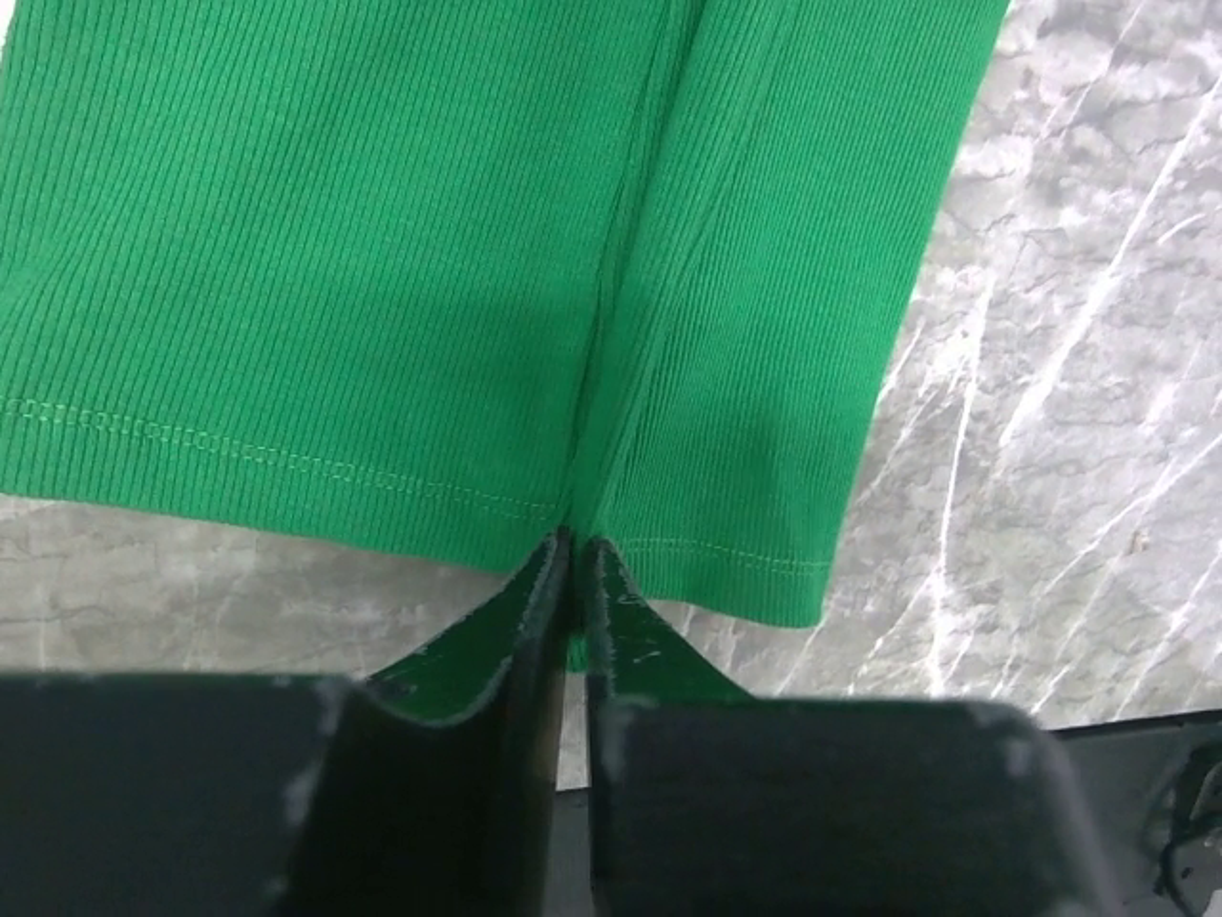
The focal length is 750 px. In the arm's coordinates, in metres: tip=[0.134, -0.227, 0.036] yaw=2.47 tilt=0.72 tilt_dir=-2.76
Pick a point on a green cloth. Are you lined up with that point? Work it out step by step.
Green cloth: pixel (434, 277)
Spot straight below the gripper: (543, 516)
Offset right in the picture ~ -0.021 m
Offset up in the picture ~ 0.052 m
Picture right, in the arm's axes = (cos(yaw), sin(yaw)) = (cos(2.47), sin(2.47)) = (-0.783, 0.622)
Picture up, in the arm's axes = (-sin(yaw), cos(yaw)) = (-0.622, -0.783)
Move = offset right * picture right + offset up * picture up = -0.021 * (-0.783, 0.622) + 0.052 * (-0.622, -0.783) = (-0.016, -0.054) m
Goal = tip + move = (0.134, -0.227) + (-0.016, -0.054) = (0.118, -0.281) m
Length of the move = sqrt((-0.016)**2 + (-0.054)**2) = 0.056 m
Lined up (within 0.02 m)? 0.056 >= 0.02, so no
